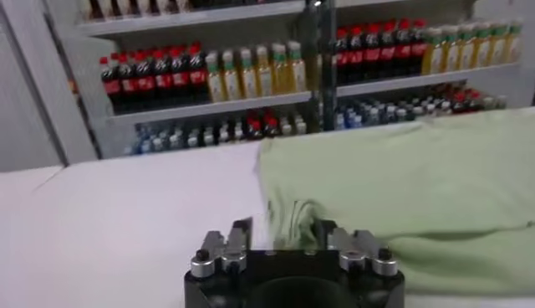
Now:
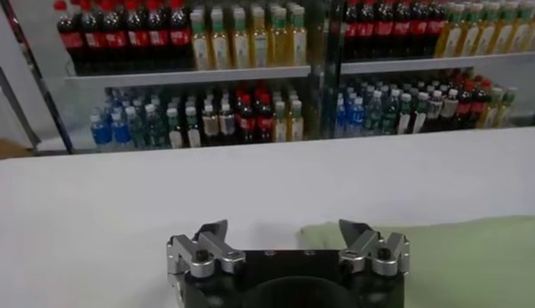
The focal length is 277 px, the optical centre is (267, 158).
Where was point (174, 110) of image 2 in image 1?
[194, 139]
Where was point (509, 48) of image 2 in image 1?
[490, 61]
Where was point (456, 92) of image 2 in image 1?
[448, 104]
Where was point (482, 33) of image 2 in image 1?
[462, 50]
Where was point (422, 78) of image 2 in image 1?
[416, 95]
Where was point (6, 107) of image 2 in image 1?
[52, 151]
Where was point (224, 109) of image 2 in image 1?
[237, 134]
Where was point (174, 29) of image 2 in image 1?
[193, 71]
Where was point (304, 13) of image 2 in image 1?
[300, 48]
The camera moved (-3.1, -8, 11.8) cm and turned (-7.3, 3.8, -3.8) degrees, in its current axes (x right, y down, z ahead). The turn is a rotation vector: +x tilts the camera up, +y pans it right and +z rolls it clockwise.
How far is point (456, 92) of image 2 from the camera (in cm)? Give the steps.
Same point in image 1: (448, 104)
Lens distortion: small
With the camera's turn undone = (448, 104) rotated by (7.3, -3.8, 3.8) degrees = (432, 81)
Disparity in x = 432 - 456 = -24 px
Pixels from centre = 432 - 267 = 165 px
Depth = (focal length · move right - pixels from centre · move ahead) / disparity = (277 · (-3.1) - 165 · 11.8) / (-24) = (-858.7 - 1947) / (-24) = -2805.7 / (-24) = 116.9 cm
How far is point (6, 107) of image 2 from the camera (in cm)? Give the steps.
Same point in image 1: (52, 151)
Lens distortion: small
With the camera's turn undone = (52, 151) rotated by (7.3, -3.8, 3.8) degrees = (19, 98)
Disparity in x = 19 - 6 = 13 px
Pixels from centre = 19 - 267 = -248 px
Depth = (focal length · move right - pixels from centre · move ahead) / disparity = (277 · (-3.1) - (-248) · 11.8) / 13 = (-858.7 - (-2926.4)) / 13 = 2067.7 / 13 = 159.1 cm
